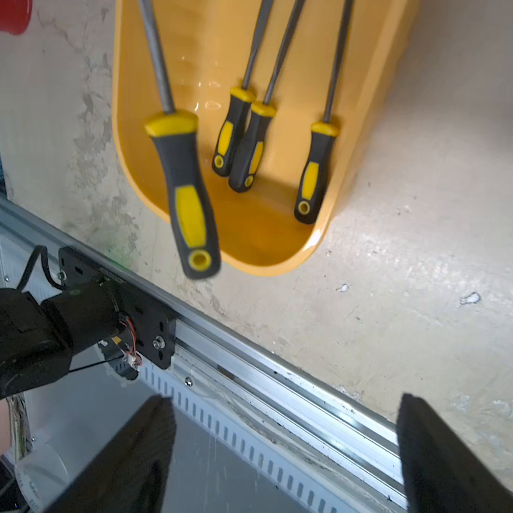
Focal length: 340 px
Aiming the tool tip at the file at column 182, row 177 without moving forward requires 3.7 cm to the left and 4.8 cm up.
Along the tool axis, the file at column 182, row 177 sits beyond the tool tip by 5.2 cm.
